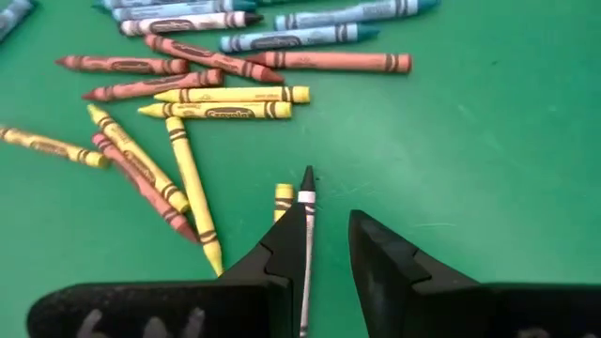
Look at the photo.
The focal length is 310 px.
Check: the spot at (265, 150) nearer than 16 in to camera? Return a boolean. True
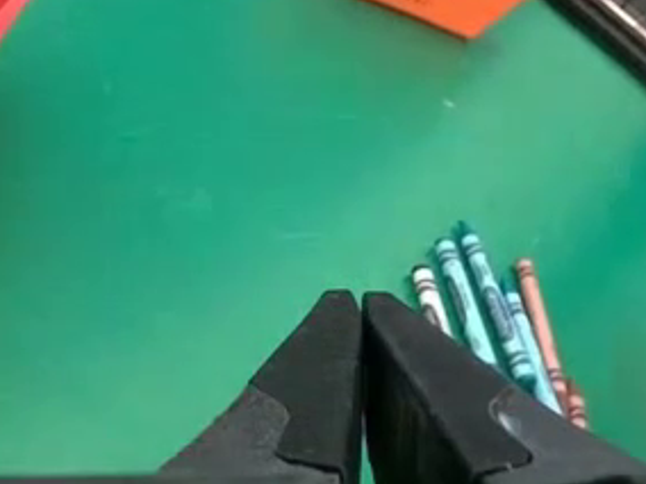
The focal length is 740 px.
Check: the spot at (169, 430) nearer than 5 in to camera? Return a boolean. False
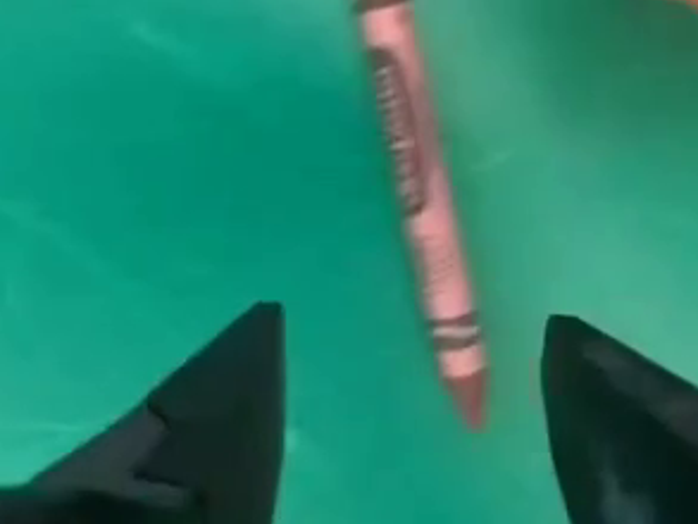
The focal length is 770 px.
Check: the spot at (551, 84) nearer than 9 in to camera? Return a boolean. True
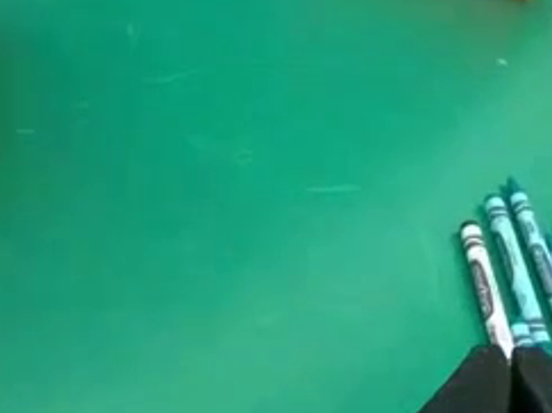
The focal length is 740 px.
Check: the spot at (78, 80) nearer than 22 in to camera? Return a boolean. True
